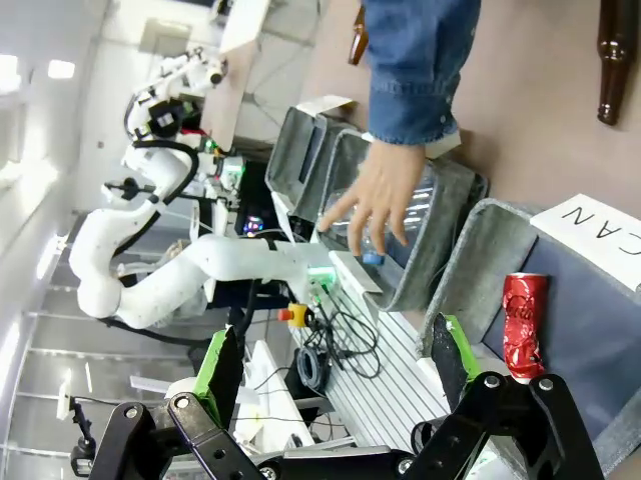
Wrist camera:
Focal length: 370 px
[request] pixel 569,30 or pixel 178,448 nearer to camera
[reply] Pixel 178,448
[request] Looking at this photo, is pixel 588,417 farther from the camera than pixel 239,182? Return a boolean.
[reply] False
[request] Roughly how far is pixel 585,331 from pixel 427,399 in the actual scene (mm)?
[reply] ~443 millimeters
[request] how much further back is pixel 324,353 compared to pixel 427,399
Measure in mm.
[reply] ~352 millimeters
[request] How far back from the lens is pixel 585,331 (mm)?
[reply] ~293 millimeters
